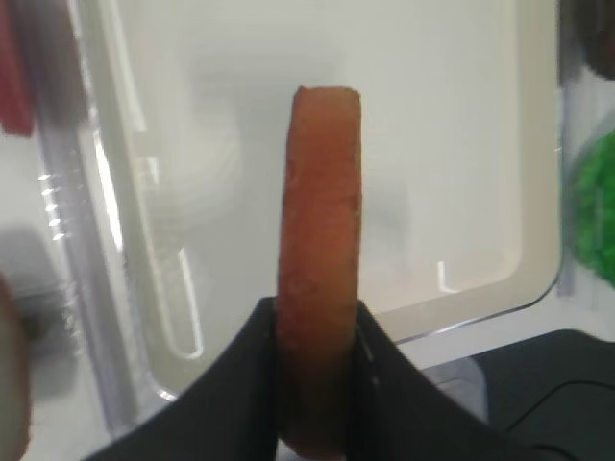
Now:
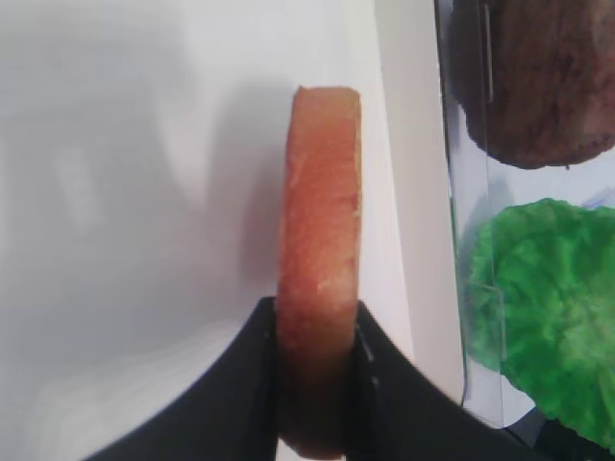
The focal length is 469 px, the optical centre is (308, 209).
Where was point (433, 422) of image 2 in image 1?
on the gripper
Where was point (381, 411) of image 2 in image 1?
on the gripper
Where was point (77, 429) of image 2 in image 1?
hidden
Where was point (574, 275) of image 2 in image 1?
out of view
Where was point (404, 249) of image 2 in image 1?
[520, 152]
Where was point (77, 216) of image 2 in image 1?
hidden
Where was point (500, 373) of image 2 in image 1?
[602, 272]
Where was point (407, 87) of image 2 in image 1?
[531, 24]
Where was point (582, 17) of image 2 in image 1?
out of view
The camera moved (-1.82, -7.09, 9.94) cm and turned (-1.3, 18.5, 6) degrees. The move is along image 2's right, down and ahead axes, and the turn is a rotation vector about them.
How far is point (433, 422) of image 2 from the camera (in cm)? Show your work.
In image 1: it moves with the camera, so can't triangulate
Depth by eye: about 6.7 cm
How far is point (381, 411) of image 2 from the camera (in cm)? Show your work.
In image 1: it moves with the camera, so can't triangulate
Depth by eye: about 7.0 cm
